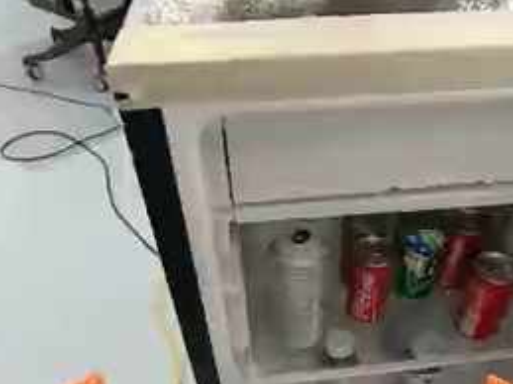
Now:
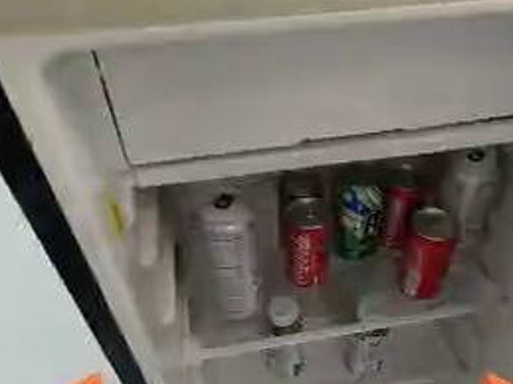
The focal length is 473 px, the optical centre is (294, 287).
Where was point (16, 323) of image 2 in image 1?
[69, 336]
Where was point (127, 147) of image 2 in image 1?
[234, 188]
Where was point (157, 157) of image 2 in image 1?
[259, 198]
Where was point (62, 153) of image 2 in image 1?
[201, 198]
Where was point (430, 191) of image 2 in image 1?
[493, 236]
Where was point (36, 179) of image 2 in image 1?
[174, 218]
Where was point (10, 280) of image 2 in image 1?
[65, 294]
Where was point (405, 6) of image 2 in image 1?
out of view
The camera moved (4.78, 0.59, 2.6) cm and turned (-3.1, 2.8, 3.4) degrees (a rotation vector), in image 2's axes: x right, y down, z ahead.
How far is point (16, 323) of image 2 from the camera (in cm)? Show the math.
Same point in image 1: (69, 336)
Lens distortion: small
Corrected for the turn = (69, 336) rotated by (3.1, -2.8, -3.4) degrees = (44, 325)
Shift in x = 44 - 16 = 28 px
Pixels from centre = 44 - 294 = -250 px
Depth = (focal length × move right - pixels from centre × move ahead) / shift = (473 × 4.78 - (-250) × 2.6) / 28 = (2260.94 - (-650)) / 28 = 2910.94 / 28 = 104.0 cm
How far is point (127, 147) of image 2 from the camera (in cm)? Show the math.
Same point in image 1: (234, 188)
Lens distortion: small
Corrected for the turn = (234, 188) rotated by (3.1, -2.8, -3.4) degrees = (203, 165)
Shift in x = 203 - 127 = 76 px
Pixels from centre = 203 - 294 = -91 px
Depth = (focal length × move right - pixels from centre × move ahead) / shift = (473 × 4.78 - (-91) × 2.6) / 76 = (2260.94 - (-236.6)) / 76 = 2497.54 / 76 = 32.9 cm
